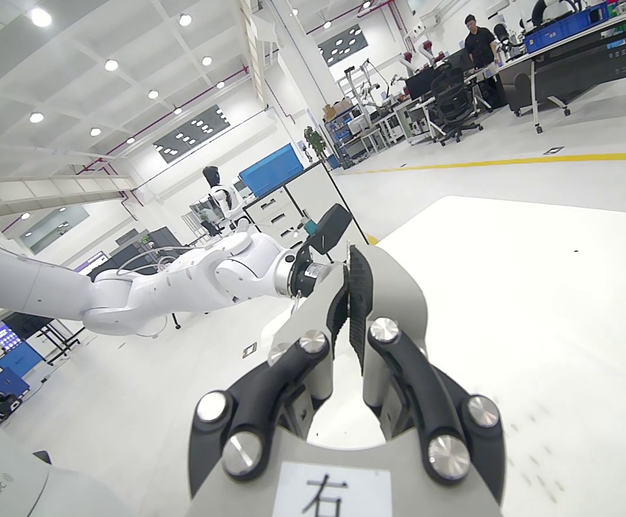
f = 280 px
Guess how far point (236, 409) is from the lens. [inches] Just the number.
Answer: 2.8
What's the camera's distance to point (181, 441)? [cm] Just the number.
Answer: 183.4
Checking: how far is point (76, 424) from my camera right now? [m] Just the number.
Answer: 2.890
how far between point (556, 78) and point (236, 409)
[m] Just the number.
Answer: 3.590
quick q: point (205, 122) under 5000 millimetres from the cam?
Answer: nope
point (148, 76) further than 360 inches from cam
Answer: nope
